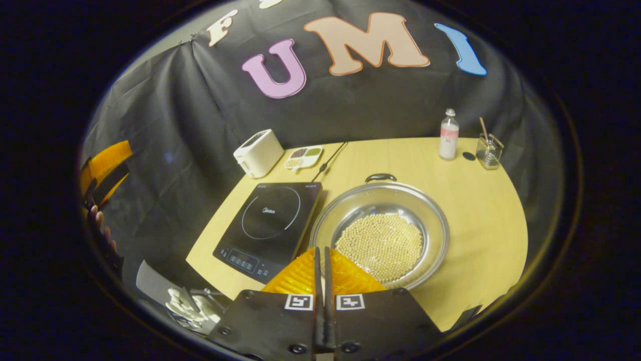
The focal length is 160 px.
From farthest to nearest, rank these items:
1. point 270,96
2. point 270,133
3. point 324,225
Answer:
point 270,133 → point 270,96 → point 324,225

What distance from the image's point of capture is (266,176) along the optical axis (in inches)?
26.74

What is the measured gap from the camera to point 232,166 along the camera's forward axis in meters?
0.859

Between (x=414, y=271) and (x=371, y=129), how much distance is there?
589mm

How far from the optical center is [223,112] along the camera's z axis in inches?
27.33

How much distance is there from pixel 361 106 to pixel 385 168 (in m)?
0.287

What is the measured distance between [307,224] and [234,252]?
213 millimetres

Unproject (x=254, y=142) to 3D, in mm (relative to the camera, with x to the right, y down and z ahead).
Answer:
(-286, -207, 626)

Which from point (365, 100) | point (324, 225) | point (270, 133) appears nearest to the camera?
point (324, 225)

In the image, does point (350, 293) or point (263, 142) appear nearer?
point (350, 293)

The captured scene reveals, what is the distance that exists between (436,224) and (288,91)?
700 millimetres

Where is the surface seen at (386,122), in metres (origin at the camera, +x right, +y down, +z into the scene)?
(0.258, -0.282, 0.559)

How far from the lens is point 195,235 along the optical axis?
2.118 ft

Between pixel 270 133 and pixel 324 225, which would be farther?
pixel 270 133

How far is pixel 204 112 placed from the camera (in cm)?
63.7

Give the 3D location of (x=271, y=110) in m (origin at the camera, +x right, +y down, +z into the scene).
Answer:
(-0.226, -0.385, 0.636)

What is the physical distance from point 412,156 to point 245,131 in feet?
2.703

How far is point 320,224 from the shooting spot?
12.66 inches

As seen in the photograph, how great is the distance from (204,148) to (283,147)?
1.510ft

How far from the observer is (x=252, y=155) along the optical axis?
59.4cm

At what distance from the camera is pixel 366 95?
1.596 ft

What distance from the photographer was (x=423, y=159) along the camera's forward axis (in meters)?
0.470

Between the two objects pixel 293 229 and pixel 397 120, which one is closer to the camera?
pixel 293 229
